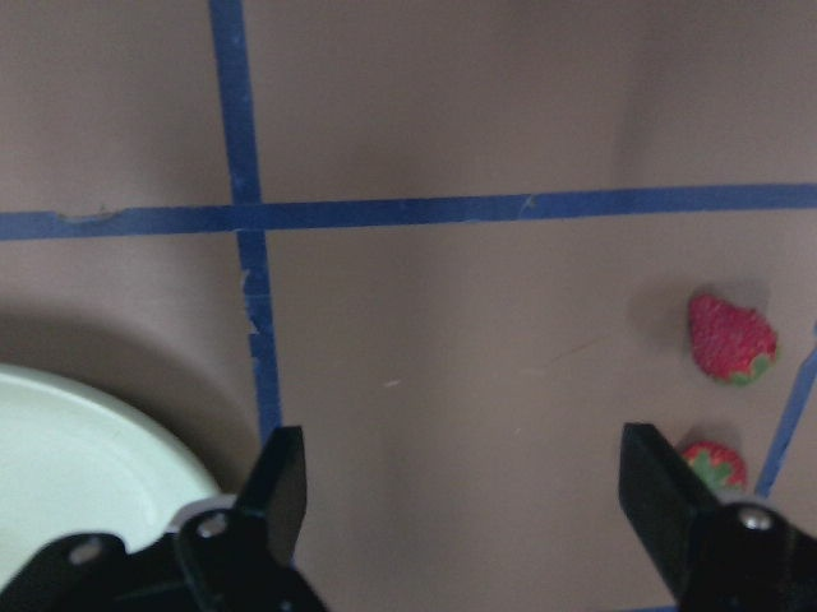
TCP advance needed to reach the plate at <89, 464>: 6.6 centimeters
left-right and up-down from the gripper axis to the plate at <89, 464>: left: 14.3 centimeters, down: 4.0 centimeters
